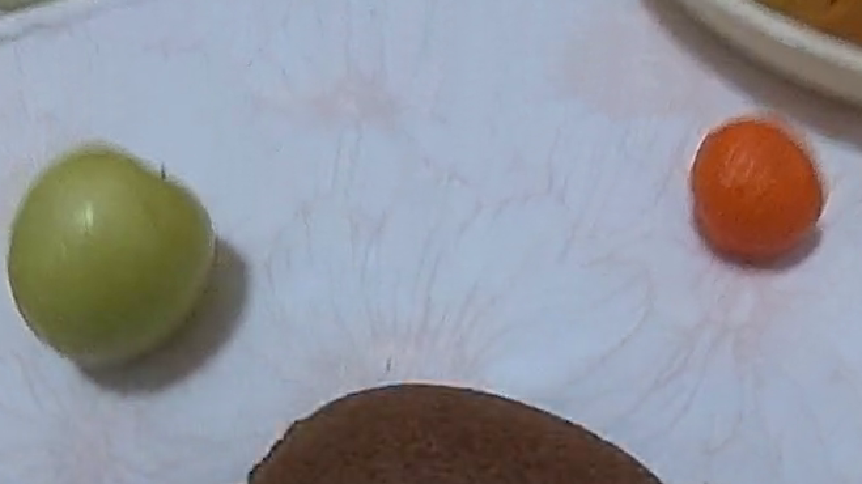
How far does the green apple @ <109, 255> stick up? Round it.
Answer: 5 cm.
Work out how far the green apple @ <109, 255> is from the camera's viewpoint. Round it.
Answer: 17 cm.
